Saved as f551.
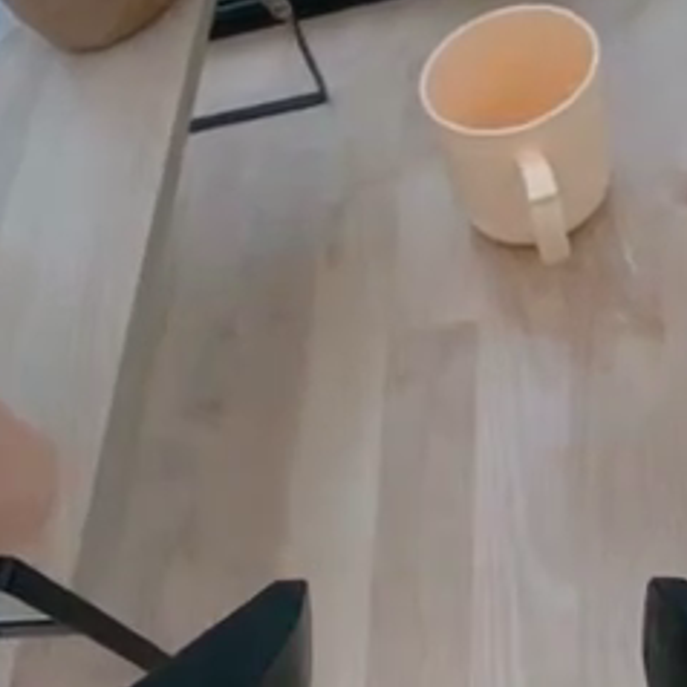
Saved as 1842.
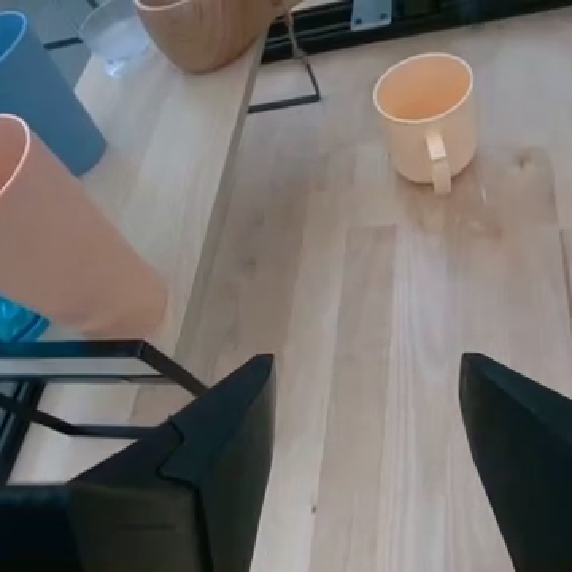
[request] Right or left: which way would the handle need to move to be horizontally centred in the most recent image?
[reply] left
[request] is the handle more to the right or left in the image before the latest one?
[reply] right
